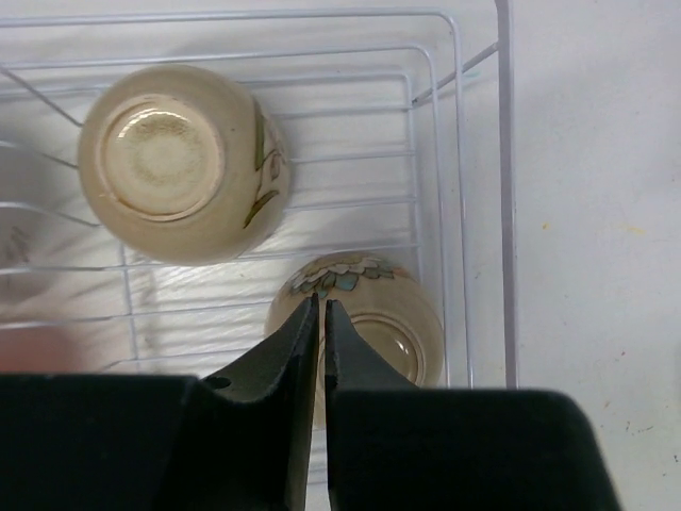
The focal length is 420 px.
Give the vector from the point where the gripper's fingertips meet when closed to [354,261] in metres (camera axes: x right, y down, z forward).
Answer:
(0.015, -0.016, 0.098)

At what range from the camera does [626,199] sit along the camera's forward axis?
0.994 feet

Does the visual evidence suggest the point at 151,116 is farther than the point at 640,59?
No

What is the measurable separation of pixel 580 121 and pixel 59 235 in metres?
0.369

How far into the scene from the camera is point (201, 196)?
0.196 m

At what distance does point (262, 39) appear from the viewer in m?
0.271

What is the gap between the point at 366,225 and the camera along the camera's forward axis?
0.291 m

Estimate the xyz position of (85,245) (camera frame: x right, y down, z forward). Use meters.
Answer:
(-0.171, -0.009, 0.279)

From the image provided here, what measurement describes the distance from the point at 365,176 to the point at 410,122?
1.87 inches

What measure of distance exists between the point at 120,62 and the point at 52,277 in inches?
5.90

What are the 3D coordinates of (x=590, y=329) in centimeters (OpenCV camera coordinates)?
(19.1, 5.4, 31.4)

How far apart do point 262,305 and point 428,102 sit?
7.12 inches

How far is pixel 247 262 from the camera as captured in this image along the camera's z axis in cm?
28.8

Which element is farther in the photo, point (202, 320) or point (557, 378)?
point (557, 378)

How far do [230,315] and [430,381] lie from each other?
14.4 cm

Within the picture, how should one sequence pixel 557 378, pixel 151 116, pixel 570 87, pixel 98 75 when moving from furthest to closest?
pixel 557 378
pixel 570 87
pixel 98 75
pixel 151 116

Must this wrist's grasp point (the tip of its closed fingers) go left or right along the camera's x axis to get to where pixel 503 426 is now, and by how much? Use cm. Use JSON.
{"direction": "right", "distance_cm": 1.9}

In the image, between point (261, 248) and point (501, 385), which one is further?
point (501, 385)

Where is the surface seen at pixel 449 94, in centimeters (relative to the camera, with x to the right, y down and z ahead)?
(7.6, -11.3, 28.6)

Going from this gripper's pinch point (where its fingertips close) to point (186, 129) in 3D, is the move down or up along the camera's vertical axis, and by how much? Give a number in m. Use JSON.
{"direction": "up", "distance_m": 0.077}

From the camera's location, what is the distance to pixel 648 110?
296 millimetres

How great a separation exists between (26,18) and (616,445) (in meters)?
0.517

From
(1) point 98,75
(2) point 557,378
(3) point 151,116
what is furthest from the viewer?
(2) point 557,378

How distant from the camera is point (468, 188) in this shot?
294 mm

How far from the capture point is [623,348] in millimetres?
318

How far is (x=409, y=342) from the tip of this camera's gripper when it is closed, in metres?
0.084

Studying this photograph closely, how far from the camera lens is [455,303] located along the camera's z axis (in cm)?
30.3
